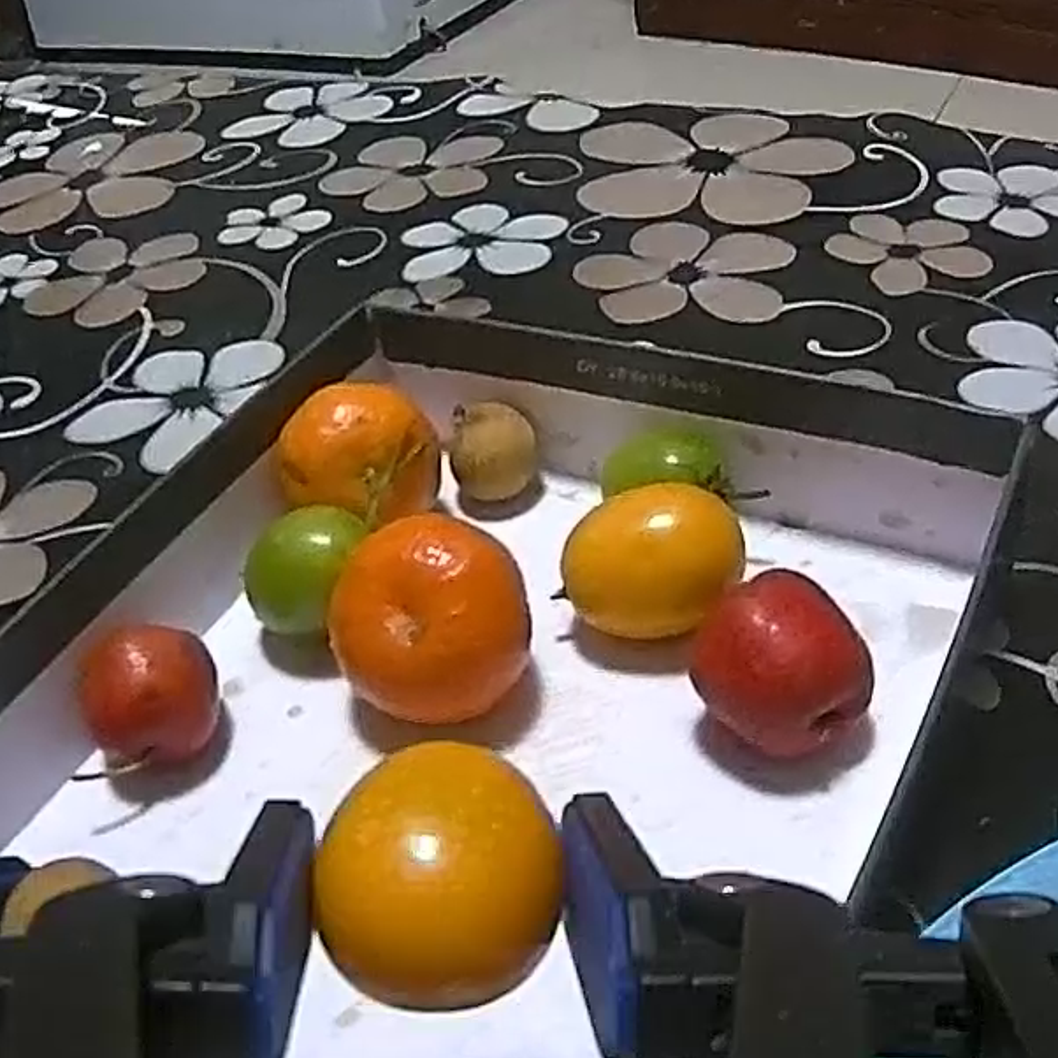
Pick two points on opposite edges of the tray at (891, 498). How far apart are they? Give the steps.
Actual size ~ 20.1 cm
Edges: (51, 584), (974, 629)
Size in pixels = sqrt((974 - 51)**2 + (629 - 584)**2) = 924 px
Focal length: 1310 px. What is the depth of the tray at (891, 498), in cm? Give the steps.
Depth = focal length * actual size / size in pixels = 1310 * 20.1 / 924 = 28.5 cm
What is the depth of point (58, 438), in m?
0.394
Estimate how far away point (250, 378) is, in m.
0.403
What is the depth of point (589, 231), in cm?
44.4
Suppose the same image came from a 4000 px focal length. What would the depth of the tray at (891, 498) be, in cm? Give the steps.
Depth = focal length * actual size / size in pixels = 4000 * 20.1 / 924 = 87.0 cm
